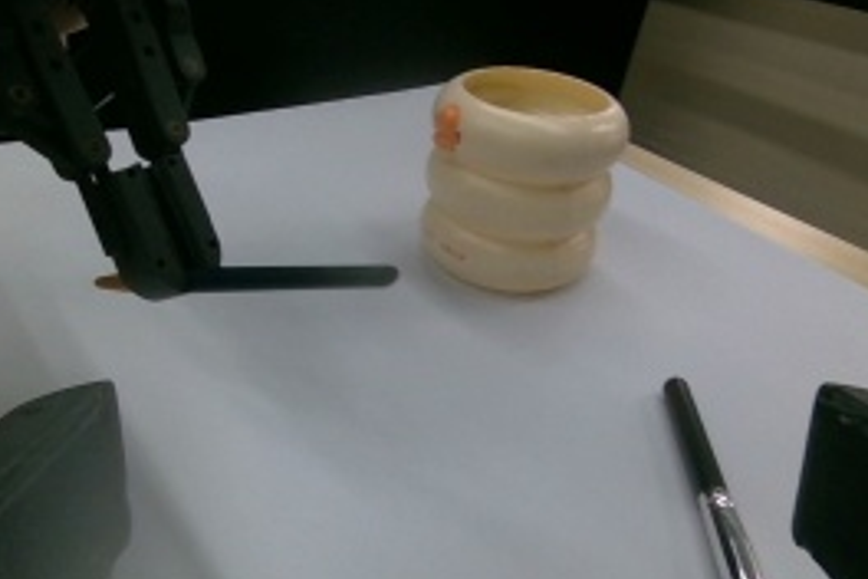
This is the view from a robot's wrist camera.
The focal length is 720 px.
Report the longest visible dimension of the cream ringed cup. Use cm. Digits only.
13.2
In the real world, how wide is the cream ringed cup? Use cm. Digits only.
9.3
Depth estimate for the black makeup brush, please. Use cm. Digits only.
26.4
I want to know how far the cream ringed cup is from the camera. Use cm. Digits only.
34.9
